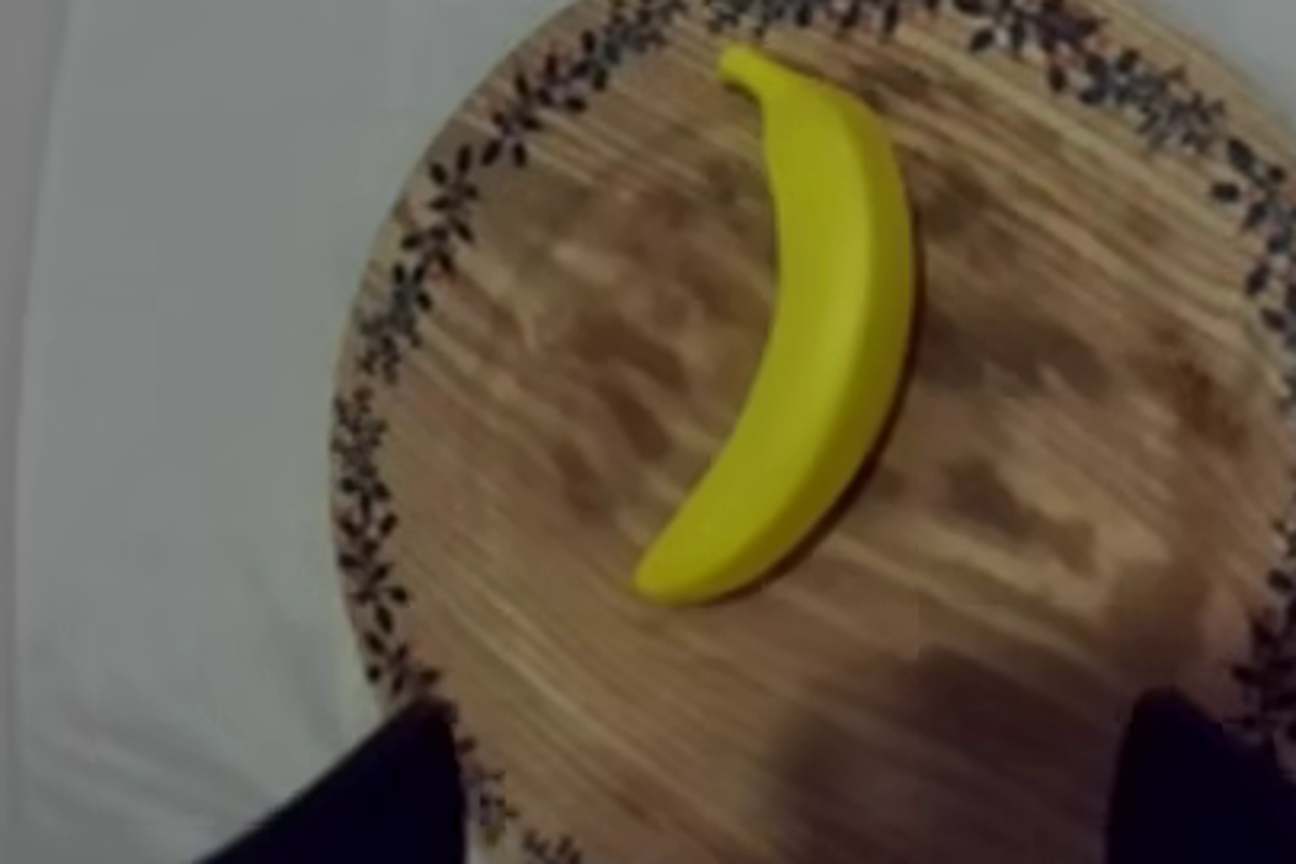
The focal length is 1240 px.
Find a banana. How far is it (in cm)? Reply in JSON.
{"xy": [811, 420], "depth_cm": 32.8}
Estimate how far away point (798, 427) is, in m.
0.329
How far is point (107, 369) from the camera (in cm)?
48.0
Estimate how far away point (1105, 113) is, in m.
0.315
